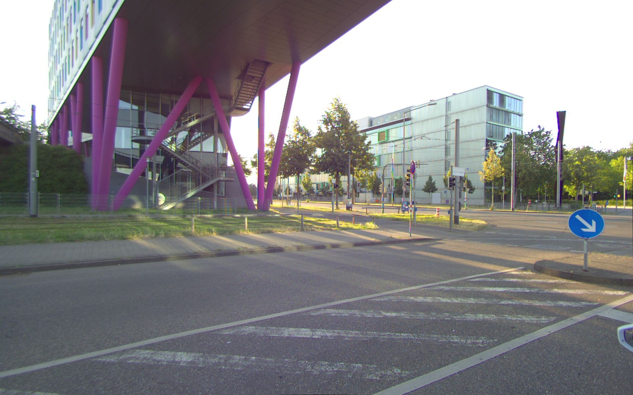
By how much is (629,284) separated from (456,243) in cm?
606

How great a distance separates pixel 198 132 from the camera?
3496 centimetres

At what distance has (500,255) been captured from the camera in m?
9.22

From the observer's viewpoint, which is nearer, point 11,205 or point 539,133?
point 11,205

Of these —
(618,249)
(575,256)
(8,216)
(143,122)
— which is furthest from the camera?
(143,122)

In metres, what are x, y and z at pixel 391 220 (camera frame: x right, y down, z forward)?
(5.00, 1.32, 22.26)

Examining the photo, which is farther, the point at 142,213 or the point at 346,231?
the point at 142,213

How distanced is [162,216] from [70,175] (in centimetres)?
1531

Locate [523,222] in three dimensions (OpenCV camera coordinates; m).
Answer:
(12.95, 1.39, 20.56)

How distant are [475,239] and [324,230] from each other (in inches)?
248

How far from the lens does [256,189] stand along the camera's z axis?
32892mm

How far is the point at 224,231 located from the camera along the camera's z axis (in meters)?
12.9

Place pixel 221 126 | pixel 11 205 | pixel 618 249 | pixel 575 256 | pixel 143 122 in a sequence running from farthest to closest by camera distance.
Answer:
pixel 221 126 → pixel 143 122 → pixel 11 205 → pixel 618 249 → pixel 575 256

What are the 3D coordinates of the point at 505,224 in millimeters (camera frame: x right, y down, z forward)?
(11168, 1440, 19434)

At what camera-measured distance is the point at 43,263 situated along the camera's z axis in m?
7.10

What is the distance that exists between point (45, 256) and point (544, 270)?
11.4m

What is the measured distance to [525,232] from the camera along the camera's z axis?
15852mm

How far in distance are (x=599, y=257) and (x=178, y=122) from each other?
35338mm

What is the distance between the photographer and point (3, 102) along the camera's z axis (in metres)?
44.3

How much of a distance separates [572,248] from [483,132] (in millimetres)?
71440

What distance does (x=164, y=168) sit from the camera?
116 feet

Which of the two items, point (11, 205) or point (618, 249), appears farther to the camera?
point (11, 205)

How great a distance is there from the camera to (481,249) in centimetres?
1060
